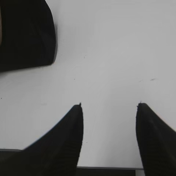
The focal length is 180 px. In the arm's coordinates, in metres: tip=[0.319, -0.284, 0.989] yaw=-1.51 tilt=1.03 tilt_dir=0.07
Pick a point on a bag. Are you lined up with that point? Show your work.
Bag: at (25, 35)
Spot straight below the gripper: (110, 170)
Error right in the image ≈ -0.162 m
Error up in the image ≈ 0.230 m
Image right, in the arm's axes = (cos(yaw), sin(yaw)) = (cos(-1.51), sin(-1.51)) = (0.061, -0.998)
Image up, in the arm's axes = (-sin(yaw), cos(yaw)) = (0.998, 0.061)
Move = error right · image right + error up · image up = -0.162 · (0.061, -0.998) + 0.230 · (0.998, 0.061) = (0.220, 0.176) m
Goal = tip + move = (0.319, -0.284) + (0.220, 0.176) = (0.539, -0.108) m
Distance to move = √(0.220² + 0.176²) = 0.282 m
Lined up (within 0.02 m)? 0.282 ≥ 0.02, so no
